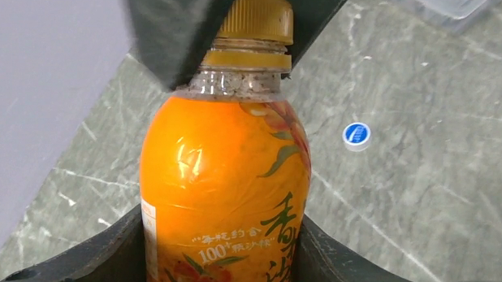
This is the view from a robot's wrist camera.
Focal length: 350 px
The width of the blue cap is 3 centimeters.
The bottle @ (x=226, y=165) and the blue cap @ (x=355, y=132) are 33 centimeters apart.
